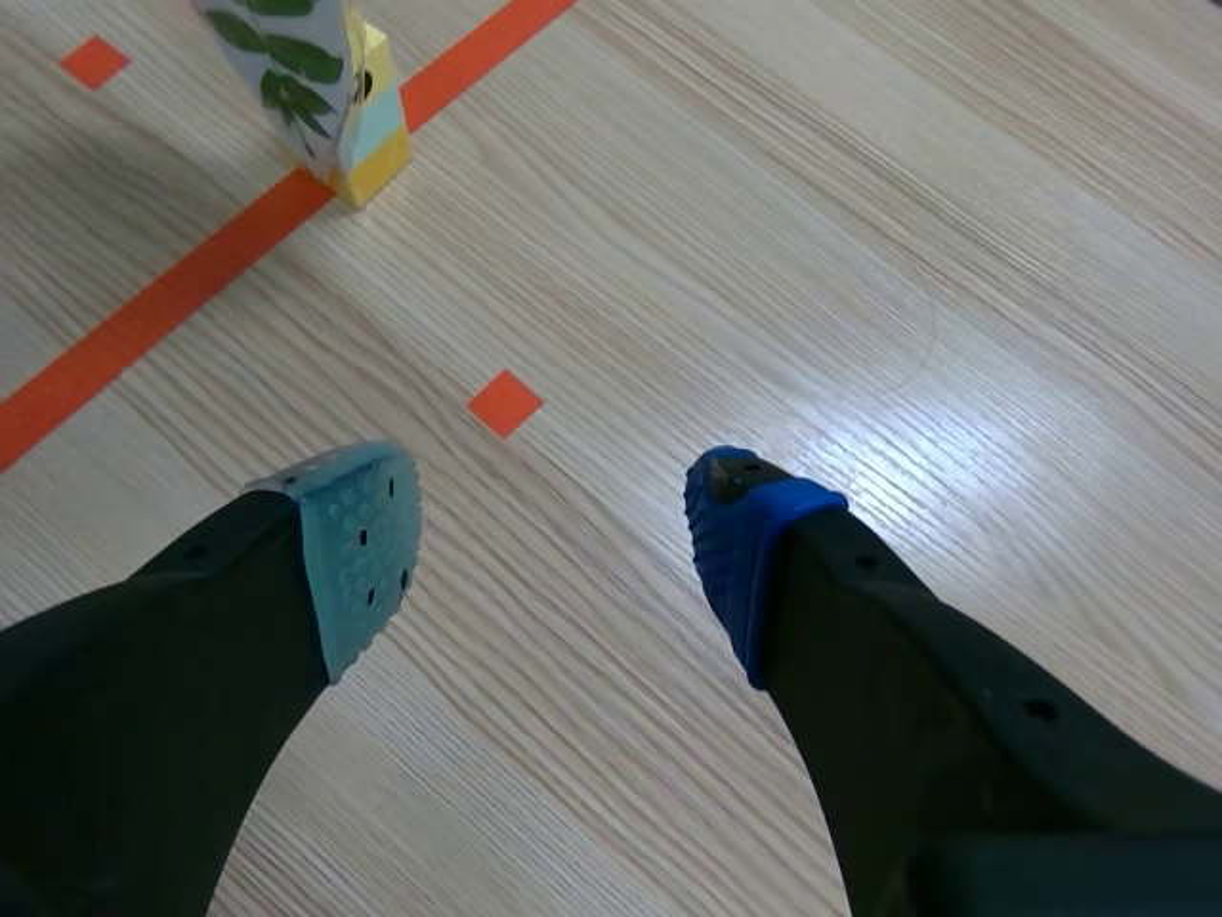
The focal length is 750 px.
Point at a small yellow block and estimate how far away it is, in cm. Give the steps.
Position in the image: (367, 180)
Edges: (341, 197), (406, 132)
Size in pixels = √((406 − 341)² + (197 − 132)²) = 92 px
Actual size ≈ 3.5 cm
Distance from the camera = focal length × actual size / size in pixels = 750 × 3.5 / 92 = 28.5 cm
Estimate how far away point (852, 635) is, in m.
0.094
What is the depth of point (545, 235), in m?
0.293
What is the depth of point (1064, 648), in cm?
26.8
